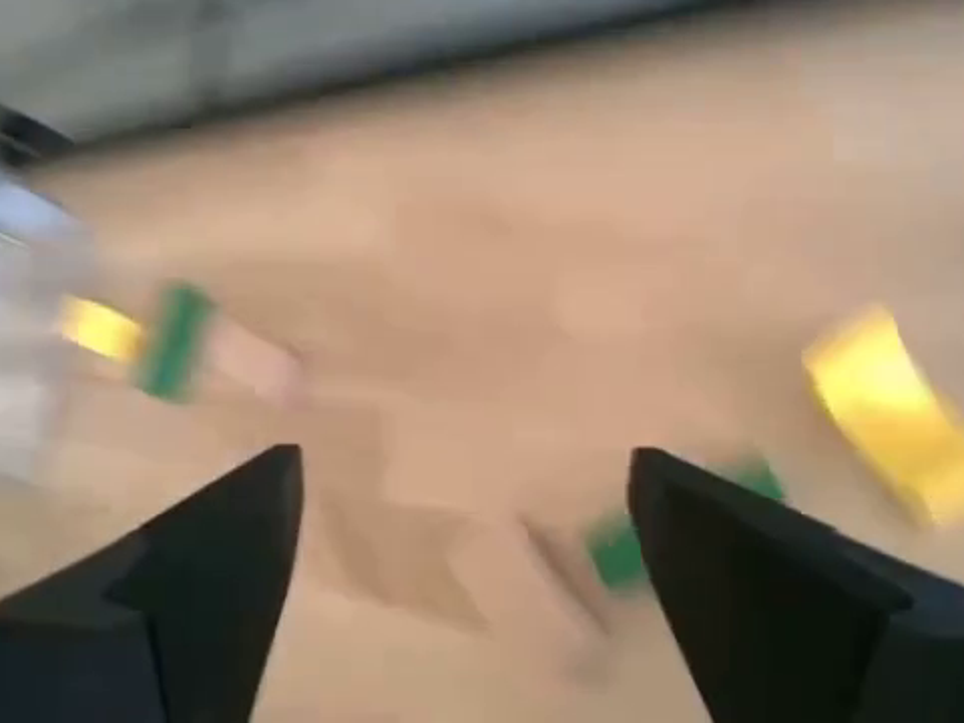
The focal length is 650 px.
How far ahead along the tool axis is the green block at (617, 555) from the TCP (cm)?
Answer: In the pointing direction, the distance still to close between the jaws and the green block at (617, 555) is 11.5 cm.
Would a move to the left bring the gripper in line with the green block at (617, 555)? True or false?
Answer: False
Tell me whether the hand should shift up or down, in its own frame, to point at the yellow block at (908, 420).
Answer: In gripper coordinates, pointing straight at the yellow block at (908, 420) requires the gripper to move down.
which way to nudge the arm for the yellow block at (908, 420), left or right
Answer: Relative to the gripper, the yellow block at (908, 420) is on the right.
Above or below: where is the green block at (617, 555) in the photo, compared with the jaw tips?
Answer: In the photo, the green block at (617, 555) is below the jaw tips.
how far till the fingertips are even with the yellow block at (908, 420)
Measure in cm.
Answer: Moving straight along its axis, the tool tip reaches the level of the yellow block at (908, 420) after 8.7 cm.
